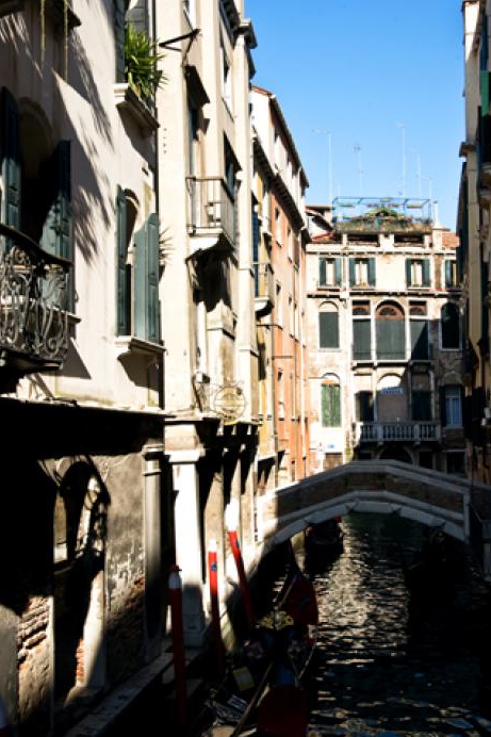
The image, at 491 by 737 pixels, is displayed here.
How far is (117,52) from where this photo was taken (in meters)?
8.50

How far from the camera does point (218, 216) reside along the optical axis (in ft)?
42.1

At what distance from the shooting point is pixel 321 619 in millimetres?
16544

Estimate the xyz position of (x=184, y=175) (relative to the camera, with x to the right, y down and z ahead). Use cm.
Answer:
(-78, -250, 1203)

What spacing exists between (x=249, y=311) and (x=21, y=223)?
423 inches

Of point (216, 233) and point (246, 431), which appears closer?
point (216, 233)

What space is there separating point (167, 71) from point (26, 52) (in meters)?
5.96

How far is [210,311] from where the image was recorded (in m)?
14.5

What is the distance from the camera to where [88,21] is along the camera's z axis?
766 centimetres

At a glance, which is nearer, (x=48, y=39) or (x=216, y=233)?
(x=48, y=39)

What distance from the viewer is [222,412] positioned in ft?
44.9

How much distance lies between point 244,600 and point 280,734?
14.7 feet

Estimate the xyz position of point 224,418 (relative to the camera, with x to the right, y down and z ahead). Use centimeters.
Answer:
(-31, 73, 1370)

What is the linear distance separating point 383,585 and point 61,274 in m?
15.4

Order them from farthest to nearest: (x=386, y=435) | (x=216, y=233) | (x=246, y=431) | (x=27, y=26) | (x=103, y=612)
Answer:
1. (x=386, y=435)
2. (x=246, y=431)
3. (x=216, y=233)
4. (x=103, y=612)
5. (x=27, y=26)

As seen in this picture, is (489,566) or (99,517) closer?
(99,517)

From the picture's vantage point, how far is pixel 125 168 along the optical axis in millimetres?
8783

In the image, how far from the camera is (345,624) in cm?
1603

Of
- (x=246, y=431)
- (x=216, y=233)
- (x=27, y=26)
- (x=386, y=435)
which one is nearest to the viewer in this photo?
(x=27, y=26)

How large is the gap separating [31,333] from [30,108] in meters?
2.10

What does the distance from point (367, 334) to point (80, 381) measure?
29.9 metres

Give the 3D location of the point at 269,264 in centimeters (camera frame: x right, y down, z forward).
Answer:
(57, -241, 2164)

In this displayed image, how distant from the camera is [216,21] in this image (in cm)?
1453
